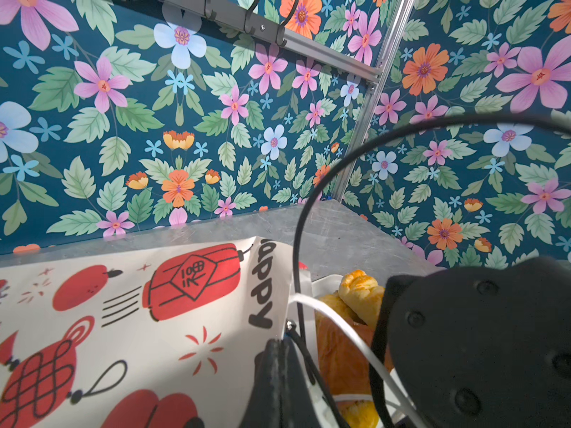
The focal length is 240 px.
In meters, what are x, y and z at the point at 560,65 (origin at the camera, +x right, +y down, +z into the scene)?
(0.558, -0.283, 0.499)

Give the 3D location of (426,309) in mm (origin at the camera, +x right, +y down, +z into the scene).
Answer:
(56, 36, 96)

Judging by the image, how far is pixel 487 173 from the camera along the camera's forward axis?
0.61m

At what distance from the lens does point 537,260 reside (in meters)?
0.09

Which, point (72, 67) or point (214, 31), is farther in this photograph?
point (214, 31)

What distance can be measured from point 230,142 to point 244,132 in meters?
0.04

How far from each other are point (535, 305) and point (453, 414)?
0.04 m

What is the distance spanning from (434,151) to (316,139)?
33.8 cm

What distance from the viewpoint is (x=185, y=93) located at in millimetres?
455

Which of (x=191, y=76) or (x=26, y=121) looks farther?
(x=191, y=76)

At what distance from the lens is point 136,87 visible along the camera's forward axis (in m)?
0.40

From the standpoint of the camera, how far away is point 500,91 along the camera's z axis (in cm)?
56.8

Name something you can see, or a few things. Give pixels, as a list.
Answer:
- white cord handle (342,323)

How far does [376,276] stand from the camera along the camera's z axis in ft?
1.83

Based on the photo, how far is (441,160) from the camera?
67.8cm

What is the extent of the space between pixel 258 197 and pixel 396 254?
41.6cm

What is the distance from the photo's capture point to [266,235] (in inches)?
23.31

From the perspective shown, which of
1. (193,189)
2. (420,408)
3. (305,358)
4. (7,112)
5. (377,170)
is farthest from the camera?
(377,170)
